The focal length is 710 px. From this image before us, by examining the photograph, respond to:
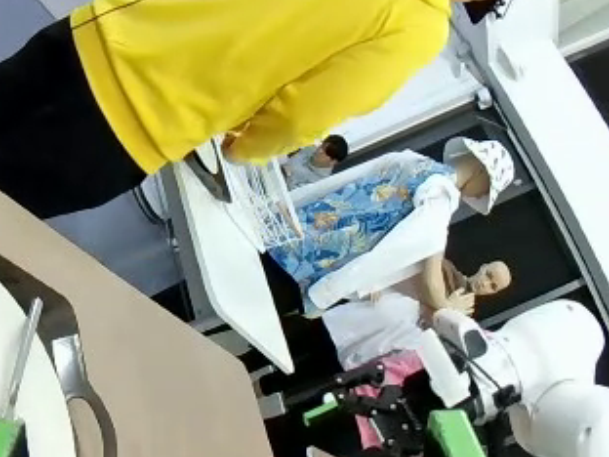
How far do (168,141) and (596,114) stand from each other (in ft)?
11.180

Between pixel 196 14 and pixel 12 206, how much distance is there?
0.525 m

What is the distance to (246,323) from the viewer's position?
155.5 centimetres

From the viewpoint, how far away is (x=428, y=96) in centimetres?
439.1

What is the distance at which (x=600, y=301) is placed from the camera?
3701 mm

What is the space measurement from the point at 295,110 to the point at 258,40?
0.479 feet

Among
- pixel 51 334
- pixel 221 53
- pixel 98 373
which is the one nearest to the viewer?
pixel 51 334

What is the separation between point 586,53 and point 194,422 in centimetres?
387.0

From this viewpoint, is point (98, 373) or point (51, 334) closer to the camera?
point (51, 334)

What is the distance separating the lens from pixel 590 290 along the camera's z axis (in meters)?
3.744

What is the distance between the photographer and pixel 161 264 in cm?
339.5

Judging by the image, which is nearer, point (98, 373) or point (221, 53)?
point (98, 373)

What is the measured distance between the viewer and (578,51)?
4067 millimetres

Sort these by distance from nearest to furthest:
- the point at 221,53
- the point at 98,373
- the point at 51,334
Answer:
the point at 51,334 < the point at 98,373 < the point at 221,53

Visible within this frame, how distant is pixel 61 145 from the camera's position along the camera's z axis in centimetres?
114.5

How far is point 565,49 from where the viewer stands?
4.107 m

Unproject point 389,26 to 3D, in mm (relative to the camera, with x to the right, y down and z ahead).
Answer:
(141, -323, 1107)

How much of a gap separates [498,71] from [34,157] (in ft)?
11.604

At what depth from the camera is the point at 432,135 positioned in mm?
4351

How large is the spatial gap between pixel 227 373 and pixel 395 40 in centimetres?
62.5

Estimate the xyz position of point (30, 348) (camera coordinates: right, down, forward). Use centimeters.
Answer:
(-23.5, 10.5, 57.5)

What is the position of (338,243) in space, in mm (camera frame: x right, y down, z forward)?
(120, 50, 2460)
